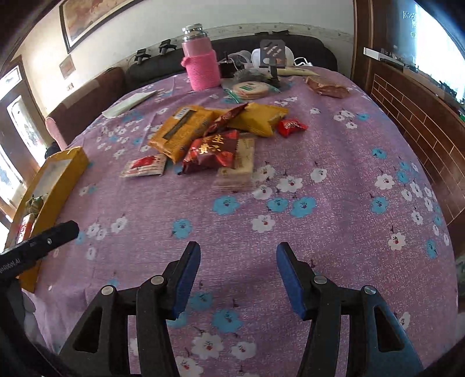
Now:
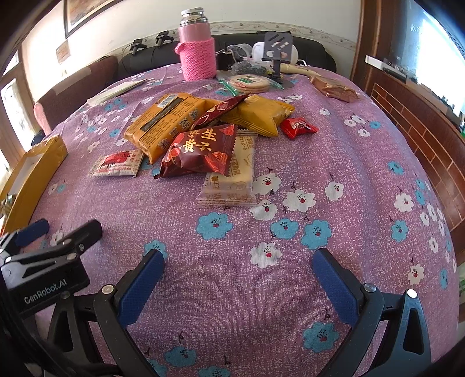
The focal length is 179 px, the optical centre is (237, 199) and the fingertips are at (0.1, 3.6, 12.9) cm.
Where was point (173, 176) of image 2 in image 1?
[192, 172]
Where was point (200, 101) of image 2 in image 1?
[209, 113]
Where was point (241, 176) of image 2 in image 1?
[244, 169]
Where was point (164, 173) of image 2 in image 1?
[186, 170]
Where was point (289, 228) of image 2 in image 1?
[281, 204]
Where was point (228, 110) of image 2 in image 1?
[232, 118]
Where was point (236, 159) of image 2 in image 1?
[239, 156]
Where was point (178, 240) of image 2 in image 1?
[199, 217]
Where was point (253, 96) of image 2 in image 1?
[252, 103]
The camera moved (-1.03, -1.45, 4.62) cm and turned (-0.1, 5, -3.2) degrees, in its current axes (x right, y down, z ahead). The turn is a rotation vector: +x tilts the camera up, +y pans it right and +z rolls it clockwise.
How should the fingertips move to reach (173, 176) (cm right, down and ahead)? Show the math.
Same point in image 1: (192, 172)
Lens distortion: small
Without the rotation = (192, 172) rotated by (0.1, -5, 3.2) degrees = (177, 168)
Shift in y = 168 − 176 = -8 px, too small to triangulate
Depth by eye ≈ 15.2 cm
Right of the camera ≈ -5.7 cm
Down from the camera ≈ -2.1 cm
From the fingertips = (right, down, depth) − fingertips = (-5.7, -2.1, 15.2) − (0.1, 3.6, 12.9) = (-5.8, -5.7, 2.3) cm
Between the fingers? no
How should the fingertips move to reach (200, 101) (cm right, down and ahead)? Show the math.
Same point in image 1: (209, 113)
Lens distortion: too large to triangulate
Depth by eye ≈ 16.3 cm
Right of the camera ≈ -3.8 cm
Down from the camera ≈ -10.1 cm
From the fingertips = (right, down, depth) − fingertips = (-3.8, -10.1, 16.3) − (0.1, 3.6, 12.9) = (-3.9, -13.7, 3.4) cm
Between the fingers? no
